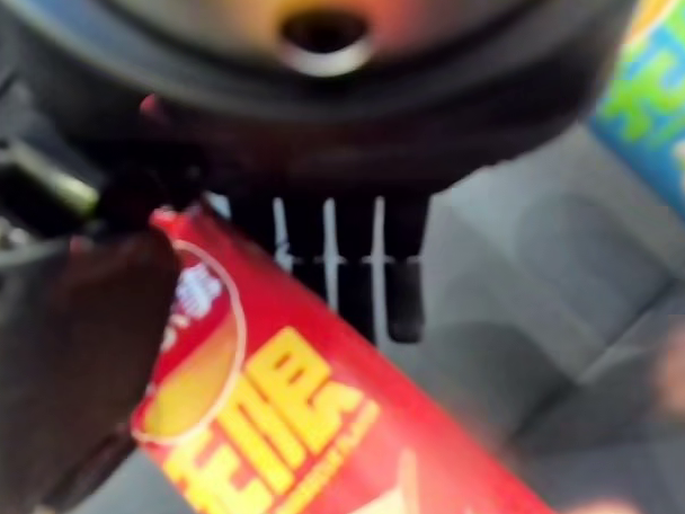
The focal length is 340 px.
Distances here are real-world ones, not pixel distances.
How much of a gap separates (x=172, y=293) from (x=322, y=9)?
61 mm

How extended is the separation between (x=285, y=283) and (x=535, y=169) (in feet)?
0.750

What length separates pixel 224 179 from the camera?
7.8cm

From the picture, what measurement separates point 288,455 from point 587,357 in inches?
8.89

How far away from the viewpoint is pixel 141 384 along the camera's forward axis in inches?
2.99

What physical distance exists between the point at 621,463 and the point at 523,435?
0.188 feet

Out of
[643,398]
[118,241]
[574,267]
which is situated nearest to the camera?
[118,241]

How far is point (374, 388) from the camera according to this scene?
0.261 ft

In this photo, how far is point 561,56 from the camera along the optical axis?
0.155 feet

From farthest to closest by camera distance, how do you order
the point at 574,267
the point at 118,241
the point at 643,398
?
the point at 574,267, the point at 643,398, the point at 118,241

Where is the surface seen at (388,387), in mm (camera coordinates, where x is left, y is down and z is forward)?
(-11, 31, 81)

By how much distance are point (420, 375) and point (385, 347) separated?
3.1 cm

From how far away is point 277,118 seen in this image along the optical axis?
0.052m

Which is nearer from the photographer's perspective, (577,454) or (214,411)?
(214,411)

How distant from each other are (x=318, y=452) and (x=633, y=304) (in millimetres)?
245

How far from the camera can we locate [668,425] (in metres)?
0.161

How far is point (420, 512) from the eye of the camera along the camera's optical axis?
71 mm

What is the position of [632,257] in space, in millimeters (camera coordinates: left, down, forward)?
(-194, 1, 227)

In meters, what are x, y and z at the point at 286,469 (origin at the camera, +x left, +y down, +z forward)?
(0.013, 0.048, 0.075)

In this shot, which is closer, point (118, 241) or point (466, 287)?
point (118, 241)

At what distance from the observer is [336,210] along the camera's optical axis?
110mm

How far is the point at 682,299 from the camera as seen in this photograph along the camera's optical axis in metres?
0.203

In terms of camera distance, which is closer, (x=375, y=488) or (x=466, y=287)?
(x=375, y=488)
